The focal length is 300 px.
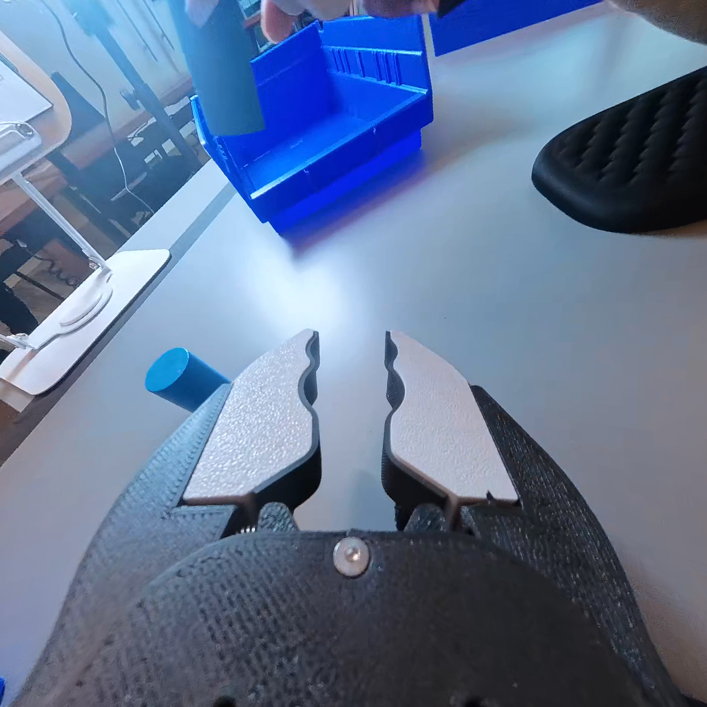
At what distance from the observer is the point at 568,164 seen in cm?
20.9

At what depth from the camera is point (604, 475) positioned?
125mm

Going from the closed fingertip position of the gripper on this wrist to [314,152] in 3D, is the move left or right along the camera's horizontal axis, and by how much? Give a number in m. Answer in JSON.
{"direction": "left", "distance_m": 0.056}

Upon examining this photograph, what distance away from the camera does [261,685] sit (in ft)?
0.123

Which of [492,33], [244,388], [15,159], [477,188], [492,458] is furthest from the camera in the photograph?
[492,33]

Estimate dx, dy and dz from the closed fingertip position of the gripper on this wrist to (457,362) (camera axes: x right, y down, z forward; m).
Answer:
(0.062, 0.014, 0.032)

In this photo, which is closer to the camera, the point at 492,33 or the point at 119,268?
the point at 119,268

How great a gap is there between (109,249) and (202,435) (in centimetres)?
233.0

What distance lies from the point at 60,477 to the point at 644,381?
1.288ft

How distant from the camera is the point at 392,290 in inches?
8.95

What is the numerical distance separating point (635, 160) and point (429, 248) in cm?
13.4

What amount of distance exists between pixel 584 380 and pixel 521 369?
0.091 feet

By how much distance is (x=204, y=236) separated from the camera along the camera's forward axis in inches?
15.79

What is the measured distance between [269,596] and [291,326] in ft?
0.692

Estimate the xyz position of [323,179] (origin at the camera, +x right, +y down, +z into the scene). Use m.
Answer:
(-0.030, -0.174, 0.296)

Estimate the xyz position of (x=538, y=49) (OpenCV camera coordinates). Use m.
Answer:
(0.227, -0.374, 0.365)

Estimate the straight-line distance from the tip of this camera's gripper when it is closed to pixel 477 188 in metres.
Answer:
0.208

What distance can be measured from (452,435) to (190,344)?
269 mm

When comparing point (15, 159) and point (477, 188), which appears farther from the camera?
point (15, 159)

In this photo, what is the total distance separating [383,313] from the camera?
0.218 m

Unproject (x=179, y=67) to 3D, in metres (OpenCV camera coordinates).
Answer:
(-2.386, -3.918, 4.060)

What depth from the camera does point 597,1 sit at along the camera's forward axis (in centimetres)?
38.3

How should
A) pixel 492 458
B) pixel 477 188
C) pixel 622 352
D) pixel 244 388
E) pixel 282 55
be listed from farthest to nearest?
pixel 282 55 → pixel 477 188 → pixel 622 352 → pixel 244 388 → pixel 492 458

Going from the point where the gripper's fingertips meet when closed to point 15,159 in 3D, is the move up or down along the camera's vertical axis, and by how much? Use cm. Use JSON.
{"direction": "up", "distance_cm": 17.9}

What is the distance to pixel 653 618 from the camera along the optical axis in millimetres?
100

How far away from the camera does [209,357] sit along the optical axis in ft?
0.844

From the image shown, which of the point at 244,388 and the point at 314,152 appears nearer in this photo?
the point at 244,388
